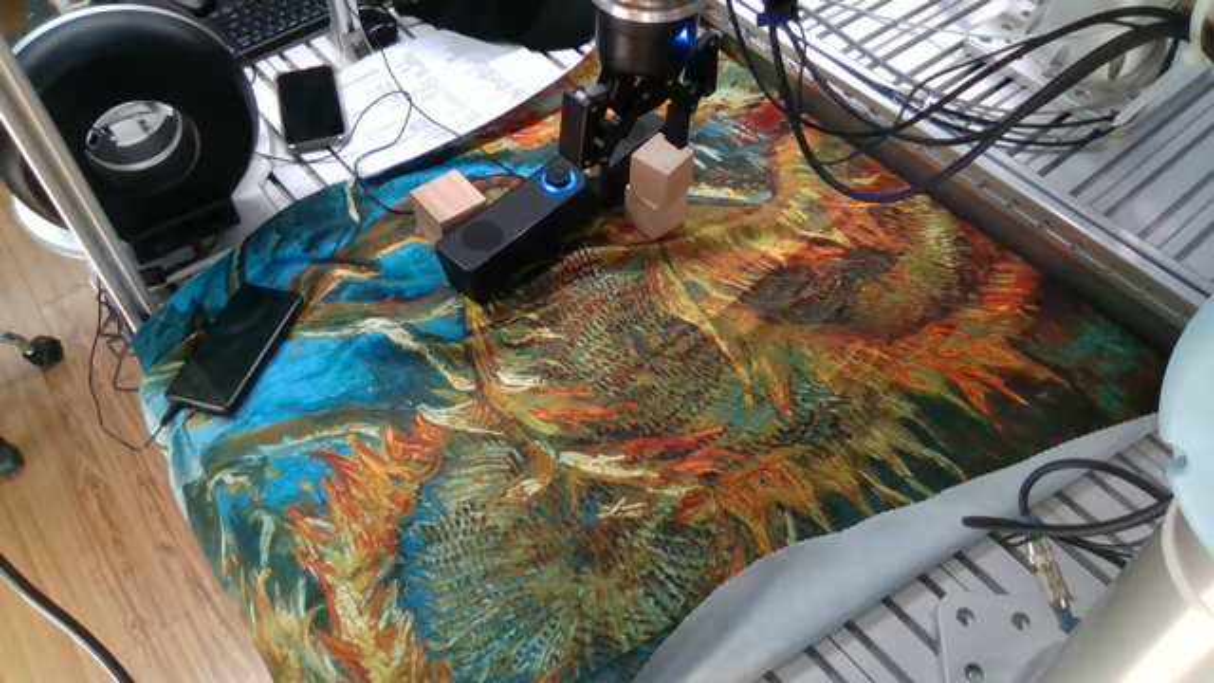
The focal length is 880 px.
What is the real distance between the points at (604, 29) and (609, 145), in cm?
9.1
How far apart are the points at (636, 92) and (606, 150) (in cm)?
5.0
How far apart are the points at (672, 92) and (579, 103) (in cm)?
8.6
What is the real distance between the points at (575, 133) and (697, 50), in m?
0.127
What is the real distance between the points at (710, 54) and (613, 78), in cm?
10.0
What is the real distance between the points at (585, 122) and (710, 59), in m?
0.131
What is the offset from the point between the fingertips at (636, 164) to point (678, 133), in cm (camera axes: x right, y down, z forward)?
3.6, -2.7, 0.6
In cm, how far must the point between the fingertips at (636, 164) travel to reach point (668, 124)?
4.7
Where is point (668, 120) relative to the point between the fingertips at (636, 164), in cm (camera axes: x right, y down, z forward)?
2.8, -3.9, 0.7
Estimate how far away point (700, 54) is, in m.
0.695
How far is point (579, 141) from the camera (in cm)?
65.6
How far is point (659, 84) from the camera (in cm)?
67.7
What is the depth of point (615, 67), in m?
0.634
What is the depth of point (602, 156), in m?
0.682
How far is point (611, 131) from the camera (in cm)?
67.2
